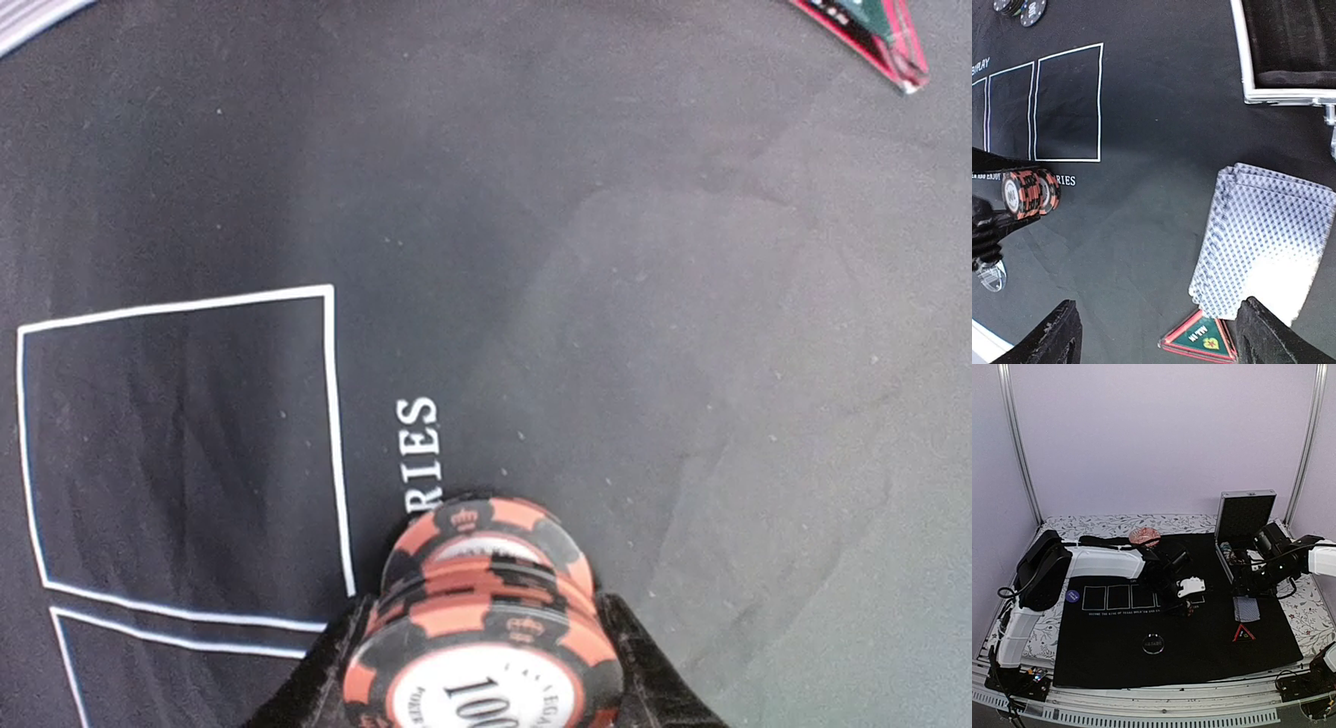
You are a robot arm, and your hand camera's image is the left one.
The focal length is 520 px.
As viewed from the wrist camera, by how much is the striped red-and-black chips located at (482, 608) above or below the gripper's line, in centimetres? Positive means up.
+3.7
